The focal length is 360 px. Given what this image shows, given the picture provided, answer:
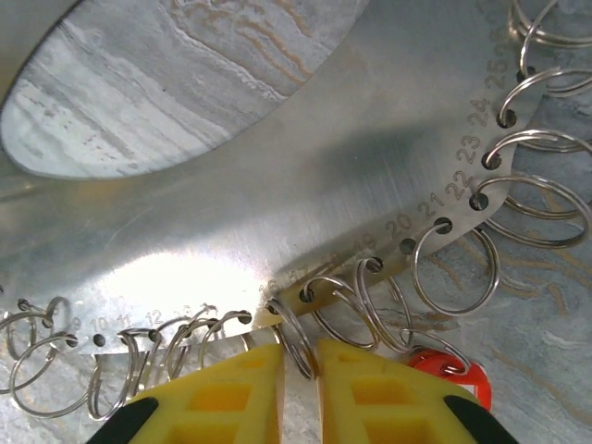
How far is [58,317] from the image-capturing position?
114 millimetres

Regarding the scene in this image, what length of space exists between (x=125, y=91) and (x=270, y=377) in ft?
0.276

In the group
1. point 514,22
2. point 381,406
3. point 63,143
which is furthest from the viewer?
point 63,143

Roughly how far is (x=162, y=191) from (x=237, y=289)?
3.5cm

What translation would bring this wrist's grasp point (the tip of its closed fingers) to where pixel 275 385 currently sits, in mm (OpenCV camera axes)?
(-6, -2, -19)

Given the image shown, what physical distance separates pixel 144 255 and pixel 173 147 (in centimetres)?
3.3

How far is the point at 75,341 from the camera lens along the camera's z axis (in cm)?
11.4

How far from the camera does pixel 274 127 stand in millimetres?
94

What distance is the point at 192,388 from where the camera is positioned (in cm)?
6.9

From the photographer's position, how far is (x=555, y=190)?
8.5 centimetres

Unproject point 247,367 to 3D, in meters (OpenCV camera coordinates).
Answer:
(-0.011, 0.031, 0.077)

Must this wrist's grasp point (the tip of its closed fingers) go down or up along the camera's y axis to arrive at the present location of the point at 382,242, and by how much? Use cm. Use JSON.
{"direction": "up", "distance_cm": 3.0}

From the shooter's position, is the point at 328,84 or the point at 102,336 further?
the point at 102,336

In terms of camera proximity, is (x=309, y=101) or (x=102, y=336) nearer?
(x=309, y=101)

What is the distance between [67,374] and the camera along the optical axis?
0.382 ft

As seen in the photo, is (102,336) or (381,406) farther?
(102,336)

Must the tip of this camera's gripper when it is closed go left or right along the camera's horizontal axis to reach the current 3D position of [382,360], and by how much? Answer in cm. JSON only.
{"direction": "right", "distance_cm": 1.7}

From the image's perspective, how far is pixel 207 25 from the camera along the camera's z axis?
0.305 feet

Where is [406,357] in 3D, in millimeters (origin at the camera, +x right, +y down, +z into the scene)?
(29, 36, 97)

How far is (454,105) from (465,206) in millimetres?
25

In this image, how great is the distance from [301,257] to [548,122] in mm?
68

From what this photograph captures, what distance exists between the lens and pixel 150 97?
9.8cm

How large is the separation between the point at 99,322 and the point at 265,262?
5.8 cm

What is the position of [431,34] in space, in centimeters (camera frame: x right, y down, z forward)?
(3.2, -4.4, 8.5)

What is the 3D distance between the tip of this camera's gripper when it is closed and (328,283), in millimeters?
21

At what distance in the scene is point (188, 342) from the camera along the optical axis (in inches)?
4.21

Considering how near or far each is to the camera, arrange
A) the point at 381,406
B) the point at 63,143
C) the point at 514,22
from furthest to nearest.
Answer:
the point at 63,143, the point at 514,22, the point at 381,406
